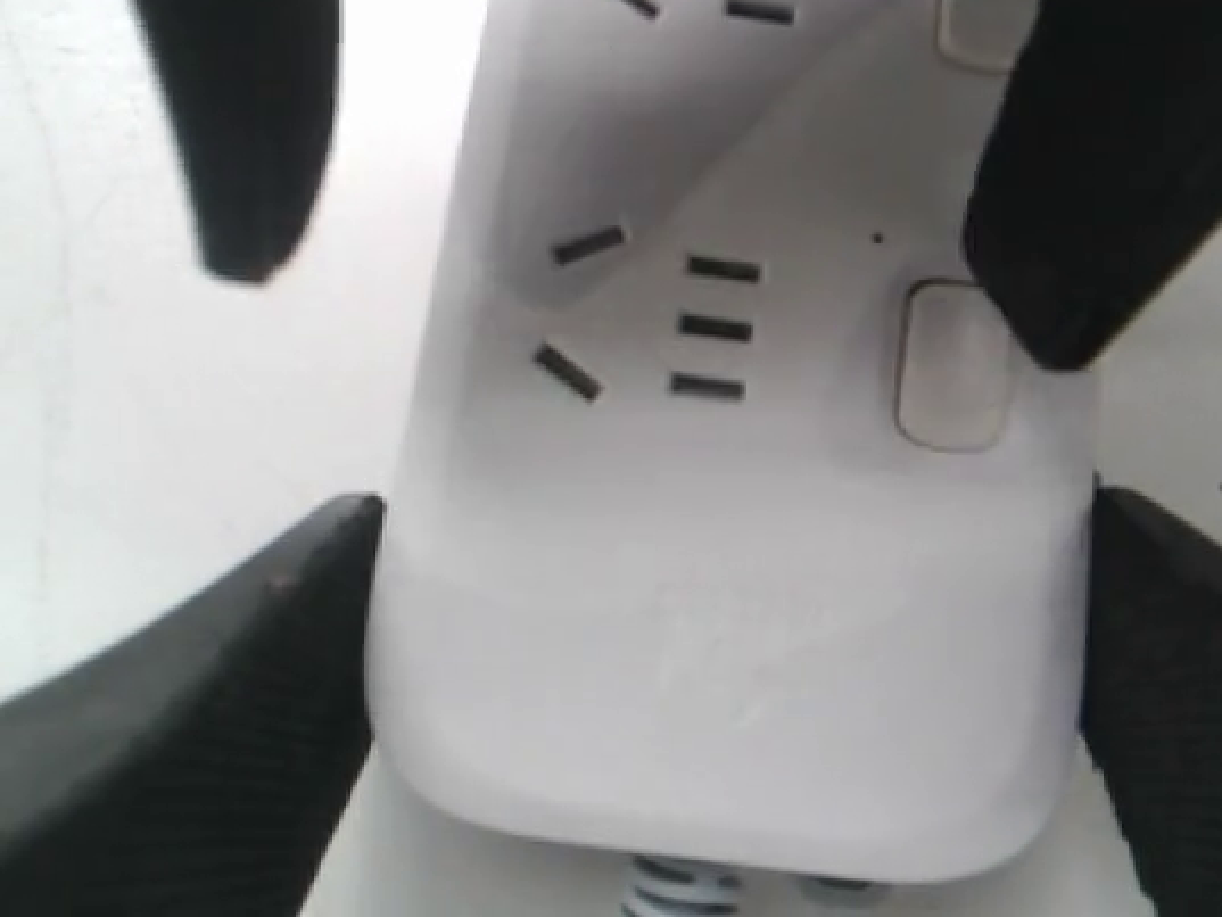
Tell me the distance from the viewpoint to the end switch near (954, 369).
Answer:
Approx. 10.9 centimetres
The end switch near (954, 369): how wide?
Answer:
Approx. 1.2 centimetres
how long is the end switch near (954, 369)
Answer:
Approx. 1.7 centimetres
